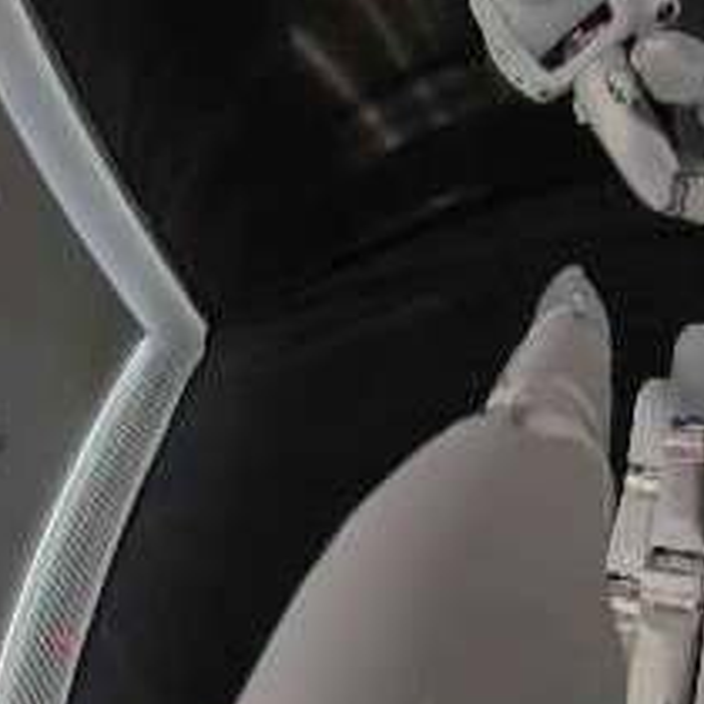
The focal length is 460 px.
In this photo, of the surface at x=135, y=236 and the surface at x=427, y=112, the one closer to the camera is the surface at x=427, y=112.
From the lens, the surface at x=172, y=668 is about 3ft away.
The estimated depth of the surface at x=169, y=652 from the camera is 3ft.
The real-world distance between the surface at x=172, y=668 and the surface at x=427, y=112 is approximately 4ft.
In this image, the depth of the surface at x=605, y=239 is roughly 3ft.
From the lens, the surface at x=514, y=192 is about 4ft away.
